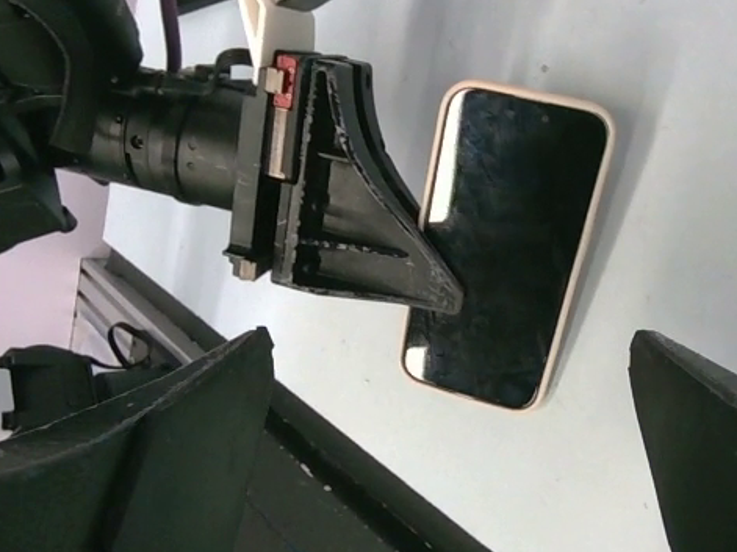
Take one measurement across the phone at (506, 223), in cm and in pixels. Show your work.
Real size: about 15.3 cm
Edge pixels: (469, 398), (535, 92)
Size in pixels = sqrt((535 - 469)^2 + (398 - 92)^2) = 313 px
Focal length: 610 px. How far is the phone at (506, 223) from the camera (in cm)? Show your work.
Depth = focal length * real size / size in pixels = 610 * 15.3 / 313 = 29.8 cm
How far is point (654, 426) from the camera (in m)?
0.131
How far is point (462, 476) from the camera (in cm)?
33.7
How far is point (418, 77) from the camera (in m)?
0.370
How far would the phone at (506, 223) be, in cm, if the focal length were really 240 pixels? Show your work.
Depth = focal length * real size / size in pixels = 240 * 15.3 / 313 = 11.7 cm
